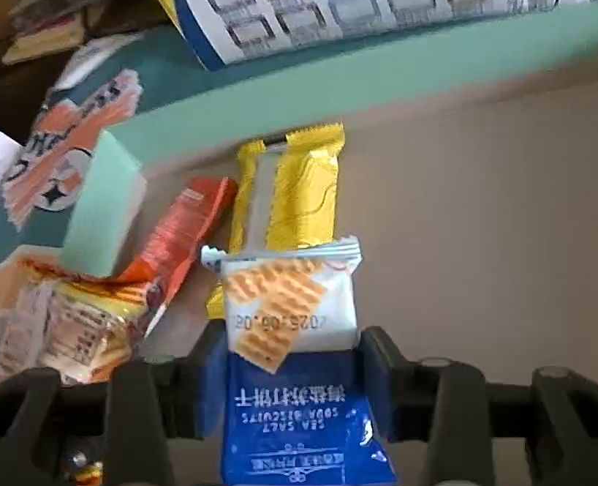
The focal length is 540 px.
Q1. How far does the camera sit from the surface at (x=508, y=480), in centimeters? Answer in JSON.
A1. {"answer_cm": 17.6}

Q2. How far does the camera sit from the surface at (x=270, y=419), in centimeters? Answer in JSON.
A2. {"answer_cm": 12.6}

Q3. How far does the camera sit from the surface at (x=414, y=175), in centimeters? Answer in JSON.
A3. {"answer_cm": 29.1}

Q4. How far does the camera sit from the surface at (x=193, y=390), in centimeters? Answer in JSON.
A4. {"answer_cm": 10.1}

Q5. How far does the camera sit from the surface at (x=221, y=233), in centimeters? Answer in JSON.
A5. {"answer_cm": 31.2}

